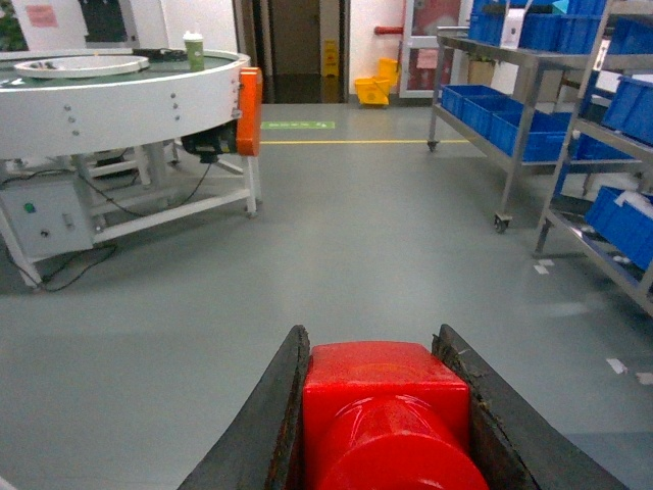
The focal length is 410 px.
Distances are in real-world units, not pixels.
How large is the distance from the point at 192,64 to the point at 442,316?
5.294 ft

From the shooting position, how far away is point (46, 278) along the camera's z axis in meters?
1.914

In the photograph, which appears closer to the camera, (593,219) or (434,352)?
(434,352)

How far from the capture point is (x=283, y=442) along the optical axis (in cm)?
6.4

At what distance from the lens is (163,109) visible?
1.671 metres

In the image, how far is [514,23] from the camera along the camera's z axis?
7.444ft

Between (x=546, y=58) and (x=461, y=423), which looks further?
(x=546, y=58)

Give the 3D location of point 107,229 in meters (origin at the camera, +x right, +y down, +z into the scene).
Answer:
(-1.062, -0.126, 1.948)

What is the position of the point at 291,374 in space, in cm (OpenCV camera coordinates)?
(-0.8, 2.3, 7.9)

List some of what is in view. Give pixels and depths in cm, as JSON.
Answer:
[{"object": "red block", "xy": [386, 398], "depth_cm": 7.7}, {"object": "shelf", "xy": [531, 112], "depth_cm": 193.9}]

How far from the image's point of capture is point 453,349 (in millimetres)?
83

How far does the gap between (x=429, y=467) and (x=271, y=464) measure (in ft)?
0.084

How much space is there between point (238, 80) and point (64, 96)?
31.60 inches

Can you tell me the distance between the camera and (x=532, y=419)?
0.070 meters

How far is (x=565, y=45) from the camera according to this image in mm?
2084

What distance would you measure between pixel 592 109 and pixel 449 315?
1079mm

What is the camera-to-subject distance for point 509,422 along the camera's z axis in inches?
2.68

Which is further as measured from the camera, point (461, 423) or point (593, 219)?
point (593, 219)
